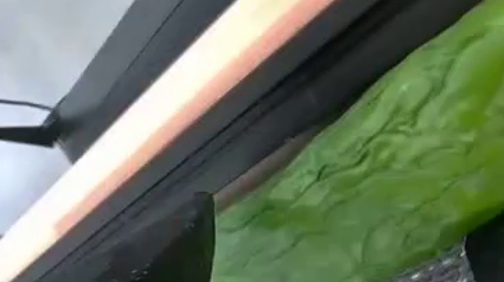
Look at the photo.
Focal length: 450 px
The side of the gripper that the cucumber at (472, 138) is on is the right.
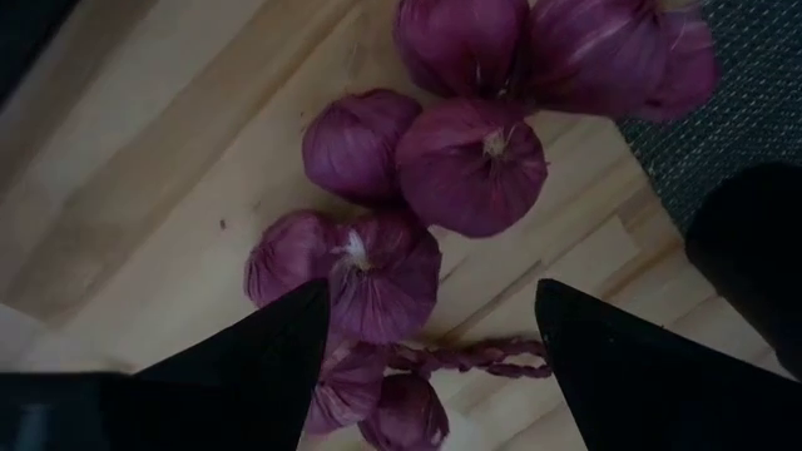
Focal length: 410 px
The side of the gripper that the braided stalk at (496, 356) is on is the right.
